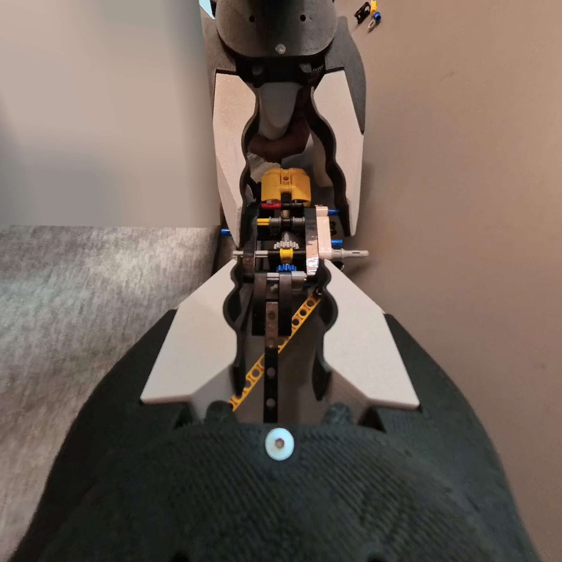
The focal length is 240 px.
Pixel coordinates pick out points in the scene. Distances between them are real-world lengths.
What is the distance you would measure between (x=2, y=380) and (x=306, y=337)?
0.661 feet

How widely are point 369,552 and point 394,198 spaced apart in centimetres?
17.0

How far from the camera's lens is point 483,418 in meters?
0.099

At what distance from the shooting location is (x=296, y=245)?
162mm

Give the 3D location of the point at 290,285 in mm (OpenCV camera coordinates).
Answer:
(6, 3, 143)

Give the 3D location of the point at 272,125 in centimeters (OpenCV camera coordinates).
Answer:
(-0.7, -12.8, 19.4)

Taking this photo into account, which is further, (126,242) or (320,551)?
(126,242)

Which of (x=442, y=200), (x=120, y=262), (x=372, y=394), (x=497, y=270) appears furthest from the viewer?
(x=120, y=262)

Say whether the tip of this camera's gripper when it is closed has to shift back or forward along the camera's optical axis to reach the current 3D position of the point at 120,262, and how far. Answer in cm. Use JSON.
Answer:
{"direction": "forward", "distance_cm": 5.3}

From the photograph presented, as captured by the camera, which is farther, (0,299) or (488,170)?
(0,299)

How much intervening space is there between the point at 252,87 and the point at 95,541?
21.2 centimetres

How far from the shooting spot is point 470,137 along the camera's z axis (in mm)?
135

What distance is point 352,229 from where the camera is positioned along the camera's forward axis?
0.160 meters

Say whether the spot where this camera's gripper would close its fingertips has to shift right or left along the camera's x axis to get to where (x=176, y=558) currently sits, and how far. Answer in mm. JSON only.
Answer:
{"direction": "left", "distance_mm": 16}

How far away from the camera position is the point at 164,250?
0.749 ft

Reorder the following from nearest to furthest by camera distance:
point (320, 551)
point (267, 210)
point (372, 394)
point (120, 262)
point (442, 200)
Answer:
point (320, 551), point (372, 394), point (442, 200), point (267, 210), point (120, 262)

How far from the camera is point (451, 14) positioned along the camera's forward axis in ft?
0.555

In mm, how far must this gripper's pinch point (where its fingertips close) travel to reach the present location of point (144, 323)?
143

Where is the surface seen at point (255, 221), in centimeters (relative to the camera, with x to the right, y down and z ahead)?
(-1.8, -4.1, 16.3)

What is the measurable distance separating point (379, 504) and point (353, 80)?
20.2 centimetres

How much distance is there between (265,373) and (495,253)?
0.130 m

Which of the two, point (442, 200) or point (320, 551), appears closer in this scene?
point (320, 551)

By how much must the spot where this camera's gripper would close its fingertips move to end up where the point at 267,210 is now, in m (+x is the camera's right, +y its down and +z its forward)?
(-0.010, -0.040, 0.029)

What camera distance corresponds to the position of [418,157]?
156 millimetres

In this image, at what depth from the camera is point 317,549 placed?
0.038m

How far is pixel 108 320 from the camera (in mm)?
193

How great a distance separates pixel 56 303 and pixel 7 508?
12.9cm
